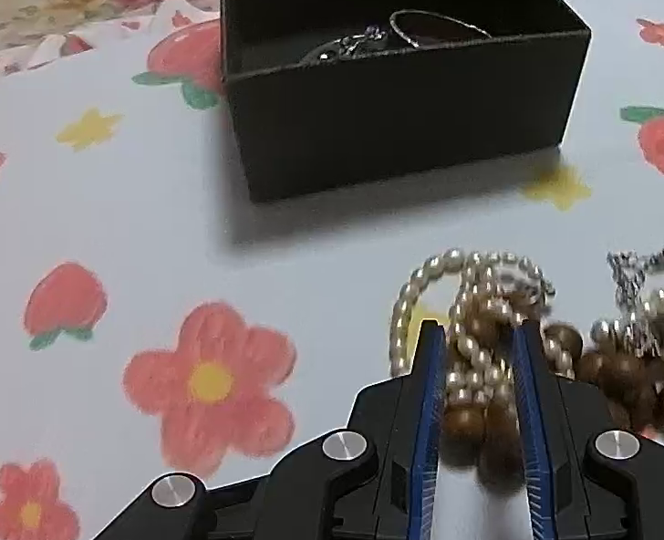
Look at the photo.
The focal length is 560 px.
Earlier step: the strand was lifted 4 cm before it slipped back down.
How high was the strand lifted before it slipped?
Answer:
4 cm
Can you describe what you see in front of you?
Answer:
My gripper is reaching over a white surface printed with red flowers, strawberries and small yellow shapes. Pearl-like strands and brown beads lie between and beside my jaws, with some silvery jewelry at the right. Behind them is a black open box with some shiny, silvery items inside.
What is the depth value of the black open box at (409, 89)? Answer in inches. Roughly is fine.
Answer:
7 inches
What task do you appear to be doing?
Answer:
Picking up beaded jewelry, probably to box it
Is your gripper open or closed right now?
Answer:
Open
